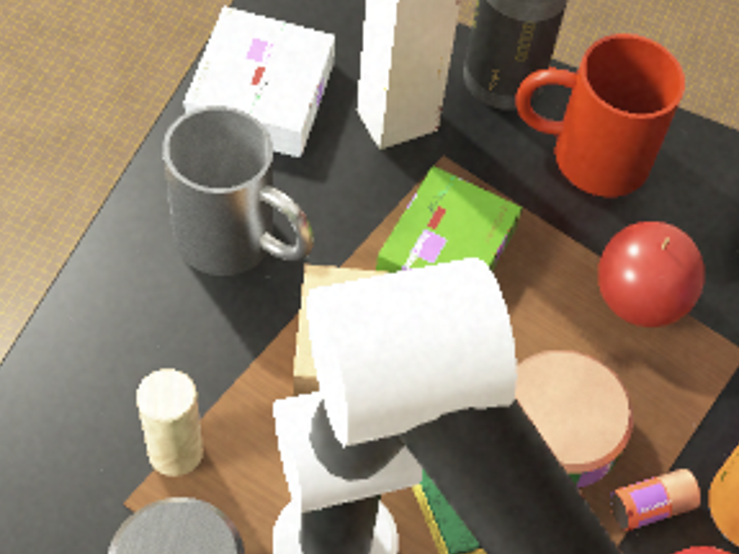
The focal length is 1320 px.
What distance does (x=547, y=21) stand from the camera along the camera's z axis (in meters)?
0.894

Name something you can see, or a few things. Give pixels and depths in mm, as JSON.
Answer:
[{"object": "mug", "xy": [601, 132], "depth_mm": 881}, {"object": "battery", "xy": [655, 498], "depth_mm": 785}]

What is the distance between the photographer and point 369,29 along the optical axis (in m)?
0.877

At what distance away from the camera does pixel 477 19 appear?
3.022ft

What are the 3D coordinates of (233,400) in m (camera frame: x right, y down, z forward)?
(-0.084, 0.077, 0.831)

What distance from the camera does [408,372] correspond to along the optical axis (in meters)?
0.430

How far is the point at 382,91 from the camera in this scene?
89.4 centimetres

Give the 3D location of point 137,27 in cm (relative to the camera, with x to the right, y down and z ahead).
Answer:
(-33.0, -35.7, 197.3)

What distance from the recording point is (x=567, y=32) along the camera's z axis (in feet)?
6.670

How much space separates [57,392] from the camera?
0.828 m

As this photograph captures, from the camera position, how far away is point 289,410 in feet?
2.029
